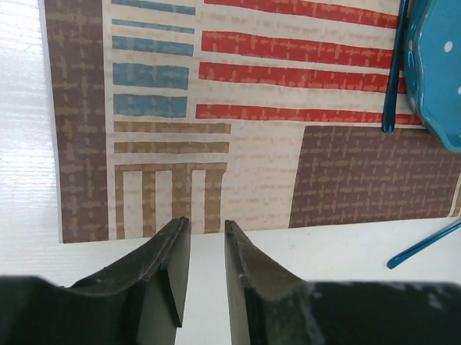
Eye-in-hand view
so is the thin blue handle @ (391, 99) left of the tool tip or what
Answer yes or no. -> No.
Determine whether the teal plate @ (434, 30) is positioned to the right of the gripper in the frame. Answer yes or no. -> Yes.
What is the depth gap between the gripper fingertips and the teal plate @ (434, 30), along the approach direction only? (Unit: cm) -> 14.6 cm.
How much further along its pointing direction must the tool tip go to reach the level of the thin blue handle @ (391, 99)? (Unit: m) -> 0.127 m.
